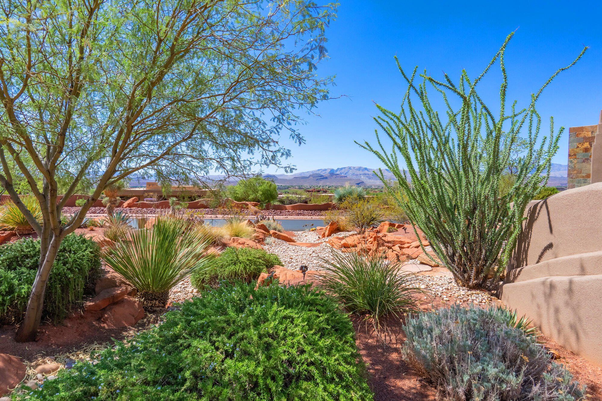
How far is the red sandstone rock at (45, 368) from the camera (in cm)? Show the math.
Edges: (34, 369), (59, 368)
True size ≈ 19.9 cm
Apparent size = √((59 − 34)² + (369 − 368)²) = 25 px
Focal length ≈ 270 px
Distance = focal length × true size ÷ apparent size = 270 × 19.9 ÷ 25 = 214.9 cm
